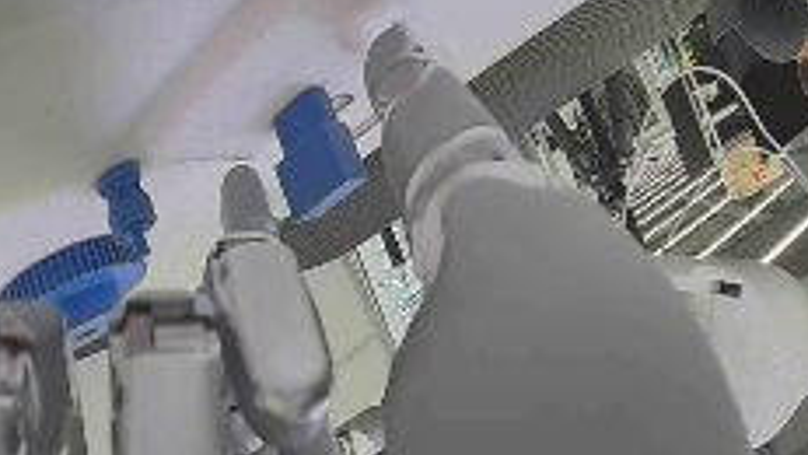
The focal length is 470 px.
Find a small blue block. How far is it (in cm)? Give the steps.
Pixel: (320, 166)
Opposite edges: (277, 170), (349, 134)
Apparent size = sqrt((349 - 277)^2 + (170 - 134)^2) = 80 px
Actual size ≈ 2.3 cm
Distance from the camera = focal length * actual size / apparent size = 470 * 2.3 / 80 = 13.5 cm
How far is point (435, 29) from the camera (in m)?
0.15
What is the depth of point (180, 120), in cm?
12.2
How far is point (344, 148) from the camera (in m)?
0.13
